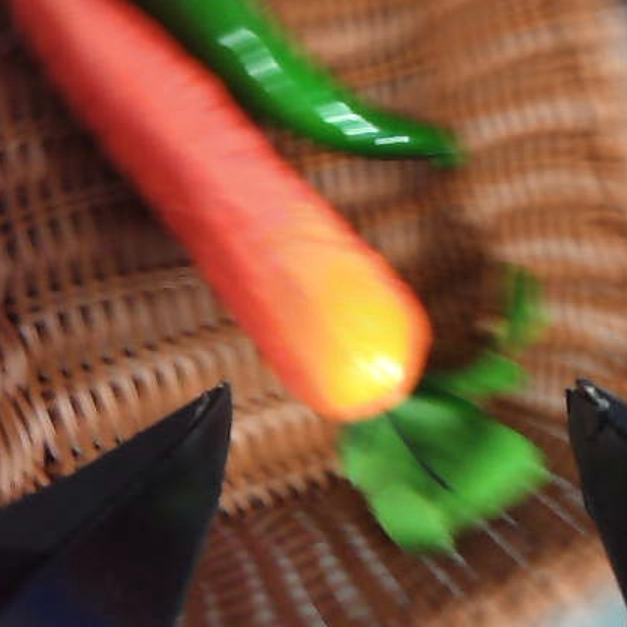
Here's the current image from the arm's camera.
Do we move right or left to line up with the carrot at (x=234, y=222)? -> Left
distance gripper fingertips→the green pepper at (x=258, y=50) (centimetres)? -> 10.0 cm
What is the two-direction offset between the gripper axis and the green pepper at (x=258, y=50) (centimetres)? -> 3.7 cm left, 6.3 cm up
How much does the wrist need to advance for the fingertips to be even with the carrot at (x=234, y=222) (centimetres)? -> 3.9 cm
